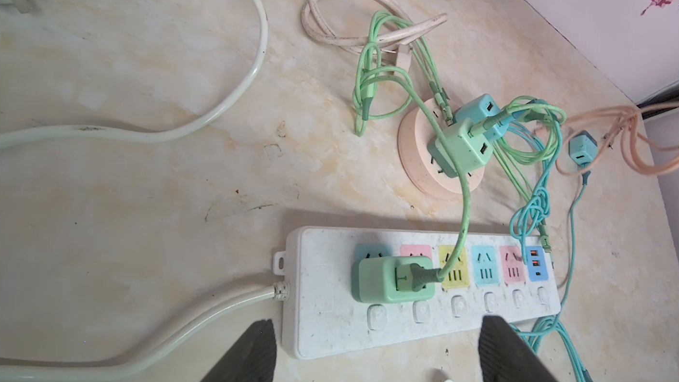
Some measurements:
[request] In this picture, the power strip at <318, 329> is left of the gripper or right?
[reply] left
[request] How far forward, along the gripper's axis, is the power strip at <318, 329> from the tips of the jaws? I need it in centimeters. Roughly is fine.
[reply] approx. 8 centimeters
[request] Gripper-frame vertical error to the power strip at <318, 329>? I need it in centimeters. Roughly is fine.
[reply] down: 10 centimeters
